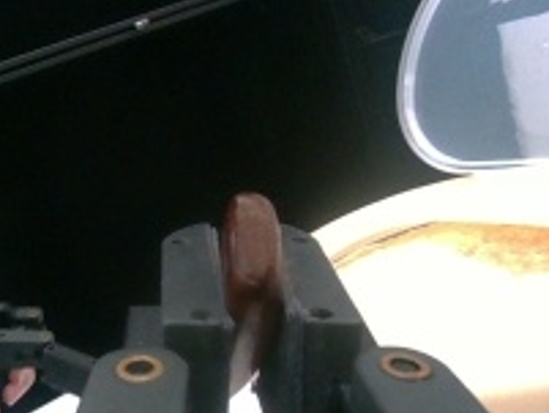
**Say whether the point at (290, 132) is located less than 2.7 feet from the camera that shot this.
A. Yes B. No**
B

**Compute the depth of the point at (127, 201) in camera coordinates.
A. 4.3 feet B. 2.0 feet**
A

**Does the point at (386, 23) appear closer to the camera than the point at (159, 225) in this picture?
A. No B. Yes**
A

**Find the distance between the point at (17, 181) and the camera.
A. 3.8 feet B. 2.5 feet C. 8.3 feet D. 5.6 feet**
A

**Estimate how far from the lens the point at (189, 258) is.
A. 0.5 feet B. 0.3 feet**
B

